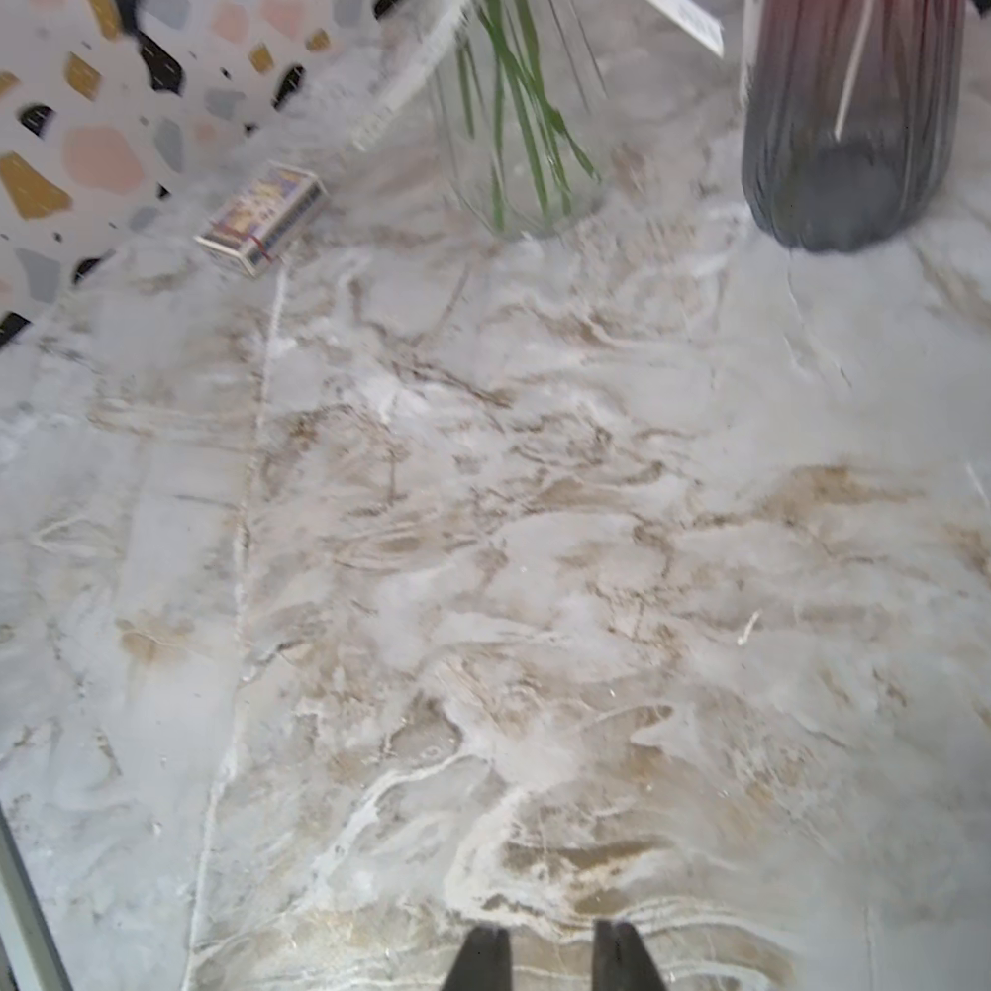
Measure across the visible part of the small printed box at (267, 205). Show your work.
True size ≈ 9.0 cm
Edges: (226, 258), (296, 169)
Size in pixels = √((296 − 226)² + (258 − 169)²) = 113 px
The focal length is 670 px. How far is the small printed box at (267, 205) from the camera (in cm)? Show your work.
Depth = focal length × true size / size in pixels = 670 × 9.0 / 113 = 53.4 cm
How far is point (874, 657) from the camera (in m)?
0.267
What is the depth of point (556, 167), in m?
0.393
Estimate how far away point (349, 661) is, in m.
0.332
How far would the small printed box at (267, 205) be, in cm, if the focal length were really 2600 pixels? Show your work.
Depth = focal length × true size / size in pixels = 2600 × 9.0 / 113 = 207.1 cm
